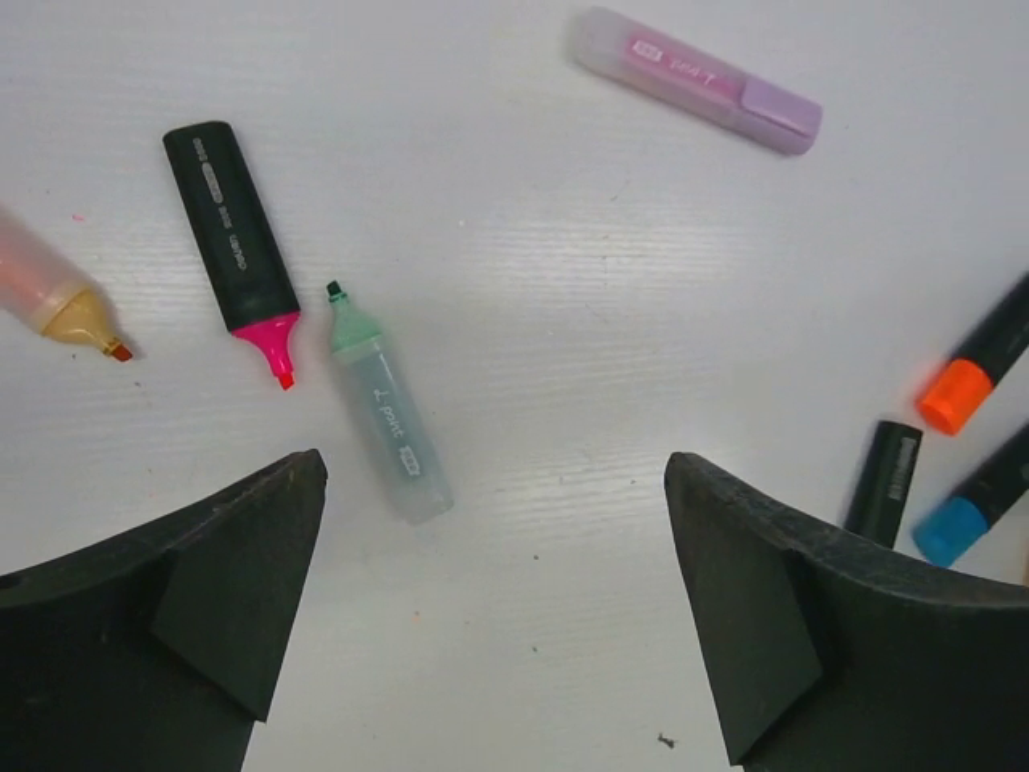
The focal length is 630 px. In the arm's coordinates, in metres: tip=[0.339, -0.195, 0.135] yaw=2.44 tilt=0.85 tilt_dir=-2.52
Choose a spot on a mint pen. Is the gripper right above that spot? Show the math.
Mint pen: pixel (405, 451)
Where the gripper would land: (432, 413)
Gap right in the image ≈ -0.012 m
Gap up in the image ≈ -0.014 m
Image right, in the arm's axes = (cos(yaw), sin(yaw)) = (cos(2.44), sin(2.44)) = (-0.764, 0.645)
Image up, in the arm's axes = (-sin(yaw), cos(yaw)) = (-0.645, -0.764)
Move = gap right × image right + gap up × image up = -0.012 × (-0.764, 0.645) + (-0.014) × (-0.645, -0.764) = (0.018, 0.003) m
Target = tip + move = (0.339, -0.195) + (0.018, 0.003) = (0.357, -0.192) m
Distance to move = √(0.018² + 0.003²) = 0.018 m
Lined up (within 0.02 m)? 0.018 < 0.02, so yes
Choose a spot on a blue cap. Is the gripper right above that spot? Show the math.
Blue cap: pixel (955, 526)
Where the gripper would land: (432, 413)
Gap right in the image ≈ 0.272 m
Gap up in the image ≈ -0.070 m
Image right, in the arm's axes = (cos(yaw), sin(yaw)) = (cos(2.44), sin(2.44)) = (-0.764, 0.645)
Image up, in the arm's axes = (-sin(yaw), cos(yaw)) = (-0.645, -0.764)
Move = gap right × image right + gap up × image up = 0.272 × (-0.764, 0.645) + (-0.070) × (-0.645, -0.764) = (-0.163, 0.229) m
Target = tip + move = (0.339, -0.195) + (-0.163, 0.229) = (0.176, 0.034) m
Distance to move = √((-0.163)² + 0.229²) = 0.281 m
Lined up (within 0.02 m)? 0.281 ≥ 0.02, so no
